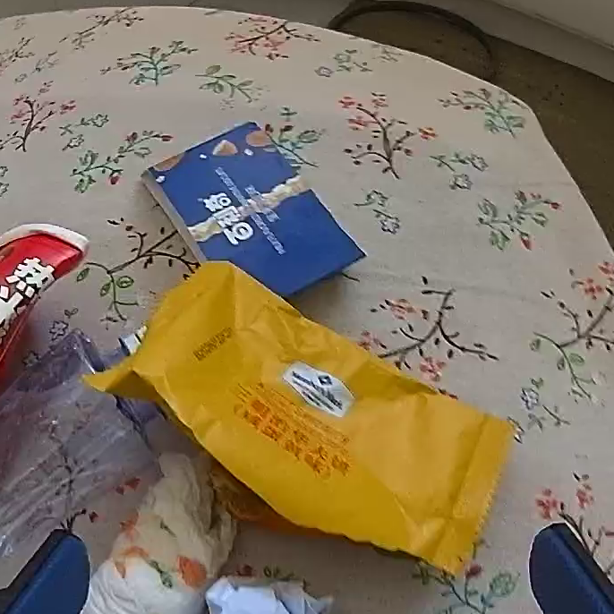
(1) Which direction, left or right in the image, do you nudge the dark blue packet at pixel <250, 212> to move it nearer the crumpled floral paper cup?
Solution: left
(2) Which side border of the image, left or right, has less space between it and the crumpled floral paper cup?
Solution: left
(3) Suppose the image is a map with north at the bottom. Is the crumpled floral paper cup north of the dark blue packet at pixel <250, 212>?
Solution: yes
